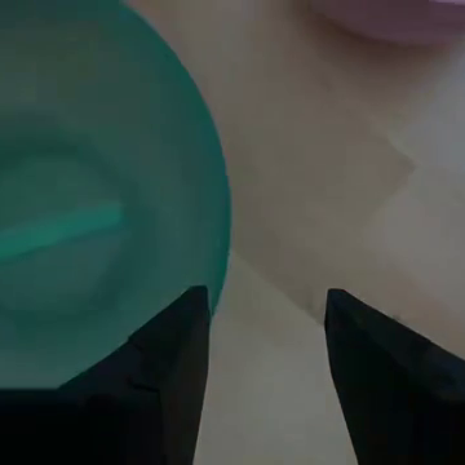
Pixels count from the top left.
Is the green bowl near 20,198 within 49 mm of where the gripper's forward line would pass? no
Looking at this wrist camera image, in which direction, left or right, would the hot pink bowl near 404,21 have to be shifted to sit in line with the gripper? left
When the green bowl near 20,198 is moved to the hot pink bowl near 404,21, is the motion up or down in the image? up
